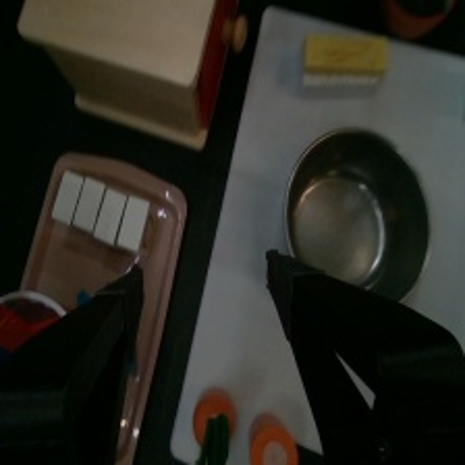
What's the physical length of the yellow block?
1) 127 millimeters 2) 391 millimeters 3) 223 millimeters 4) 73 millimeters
4)
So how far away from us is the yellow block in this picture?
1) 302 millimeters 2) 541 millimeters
1)
